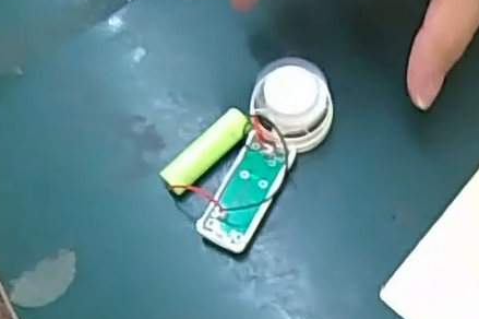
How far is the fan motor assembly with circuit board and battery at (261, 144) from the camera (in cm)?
34.7
